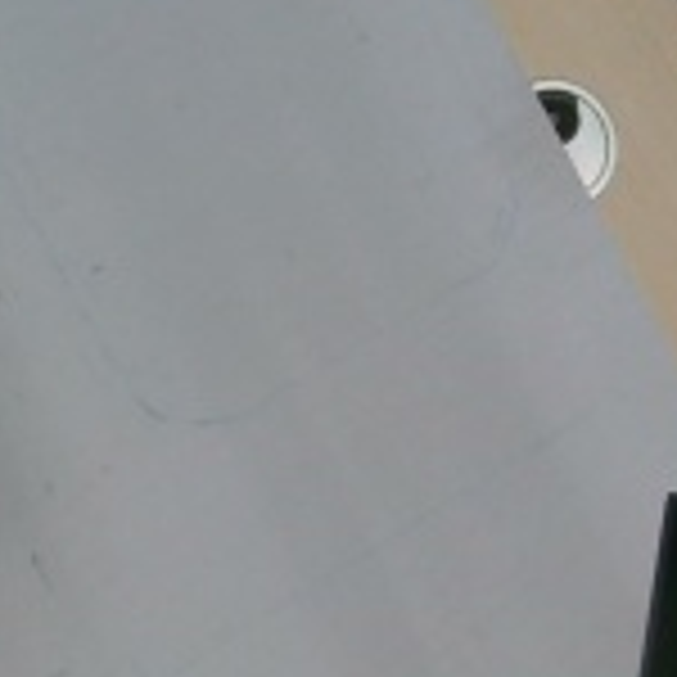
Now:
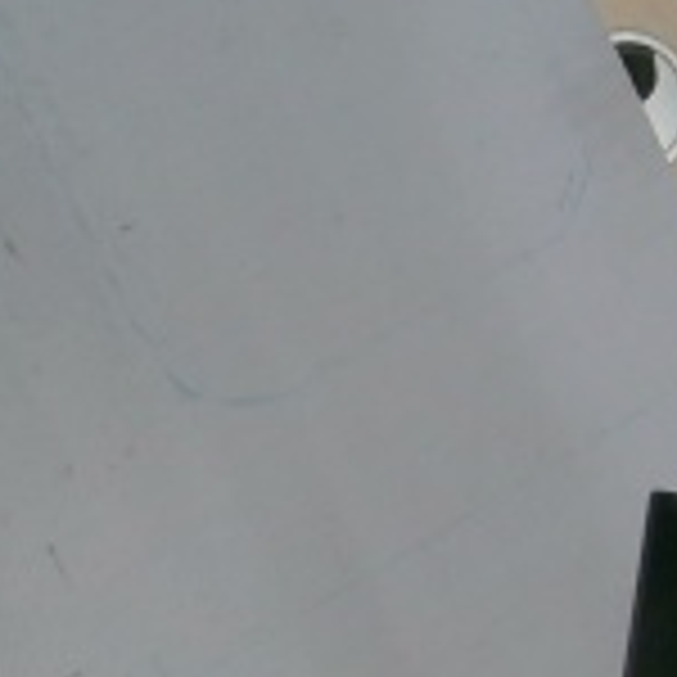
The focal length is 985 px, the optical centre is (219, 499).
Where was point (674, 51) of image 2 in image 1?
[596, 97]
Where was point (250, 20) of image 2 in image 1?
[204, 82]
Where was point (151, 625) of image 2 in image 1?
[127, 627]
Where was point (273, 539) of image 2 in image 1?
[237, 546]
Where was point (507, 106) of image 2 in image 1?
[439, 151]
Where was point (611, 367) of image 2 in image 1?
[544, 383]
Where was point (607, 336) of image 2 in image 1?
[539, 355]
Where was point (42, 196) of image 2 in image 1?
[21, 243]
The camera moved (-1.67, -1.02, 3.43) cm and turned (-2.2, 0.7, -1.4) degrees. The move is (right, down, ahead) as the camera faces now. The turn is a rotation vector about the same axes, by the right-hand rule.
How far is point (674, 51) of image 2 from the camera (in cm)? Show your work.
In image 1: (596, 97)
Lens distortion: small
Without the rotation = (596, 97) rotated by (2.2, -0.7, 1.4) degrees = (599, 64)
Parallax in x = 599 − 674 = -75 px
Pixels from centre = 599 − 219 = 380 px
Depth = (focal length × move right − pixels from centre × move ahead) / parallax = (985 × (-1.67) − 380 × 3.43) / (-75) = (-1644.95 − 1303.4) / (-75) = -2948.35 / (-75) = 39.3 cm
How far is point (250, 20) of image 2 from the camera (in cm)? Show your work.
In image 1: (204, 82)
Lens distortion: small
Without the rotation = (204, 82) rotated by (2.2, -0.7, 1.4) degrees = (202, 36)
Parallax in x = 202 − 250 = -48 px
Pixels from centre = 202 − 219 = -17 px
Depth = (focal length × move right − pixels from centre × move ahead) / parallax = (985 × (-1.67) − (-17) × 3.43) / (-48) = (-1644.95 − (-58.31)) / (-48) = -1586.64 / (-48) = 33.1 cm
